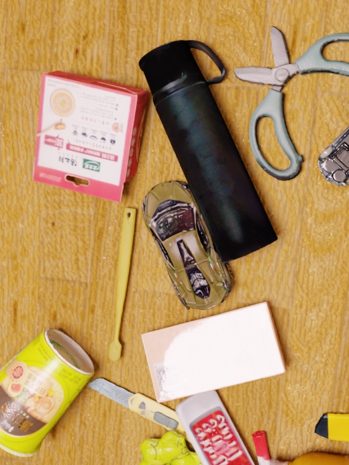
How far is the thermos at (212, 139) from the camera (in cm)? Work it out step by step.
Opposite edges: (171, 42), (252, 252)
Actual size parallel to the image plane: about 25.1 cm
Size in the image = sqrt((252 - 171)^2 + (252 - 42)^2) = 225 px
Focal length: about 620 px
Distance from the camera = focal length * actual size / size in the image = 620 * 25.1 / 225 = 69.2 cm
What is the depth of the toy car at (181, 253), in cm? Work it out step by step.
Opposite edges: (155, 185), (214, 306)
Actual size parallel to the image plane: about 15.7 cm
Size in the image = sqrt((214 - 155)^2 + (306 - 185)^2) = 135 px
Distance from the camera = focal length * actual size / size in the image = 620 * 15.7 / 135 = 72.1 cm
